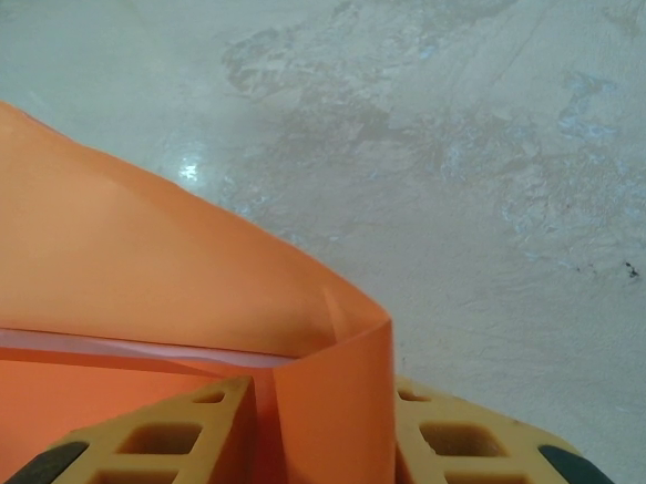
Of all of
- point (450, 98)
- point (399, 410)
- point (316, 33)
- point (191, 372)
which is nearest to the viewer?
point (399, 410)

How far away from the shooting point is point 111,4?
471 millimetres

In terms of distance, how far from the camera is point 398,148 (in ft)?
0.986

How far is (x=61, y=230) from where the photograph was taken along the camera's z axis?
109 mm

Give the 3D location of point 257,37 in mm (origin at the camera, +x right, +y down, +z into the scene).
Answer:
(-59, -185, 389)

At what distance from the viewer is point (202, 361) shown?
0.348 ft

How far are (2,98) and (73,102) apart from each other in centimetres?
9.9

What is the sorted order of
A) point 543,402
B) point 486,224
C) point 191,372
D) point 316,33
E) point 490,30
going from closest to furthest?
1. point 191,372
2. point 543,402
3. point 486,224
4. point 490,30
5. point 316,33

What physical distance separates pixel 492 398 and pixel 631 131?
185mm

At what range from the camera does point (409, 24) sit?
353 mm

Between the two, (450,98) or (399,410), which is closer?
(399,410)

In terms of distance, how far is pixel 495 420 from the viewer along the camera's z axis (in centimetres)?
7.3

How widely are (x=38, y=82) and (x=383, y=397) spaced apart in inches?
20.16

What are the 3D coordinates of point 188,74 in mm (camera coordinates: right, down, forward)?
(-121, -150, 386)

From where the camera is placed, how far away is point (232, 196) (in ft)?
1.026

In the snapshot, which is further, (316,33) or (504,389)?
(316,33)

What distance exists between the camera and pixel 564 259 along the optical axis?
0.799 ft

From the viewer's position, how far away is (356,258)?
0.887ft

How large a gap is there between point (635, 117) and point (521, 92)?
0.225 feet

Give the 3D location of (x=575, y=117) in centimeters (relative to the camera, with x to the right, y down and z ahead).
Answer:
(16.2, -7.9, 28.2)

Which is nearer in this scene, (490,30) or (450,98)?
(450,98)

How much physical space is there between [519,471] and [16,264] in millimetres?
122

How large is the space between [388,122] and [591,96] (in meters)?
0.131
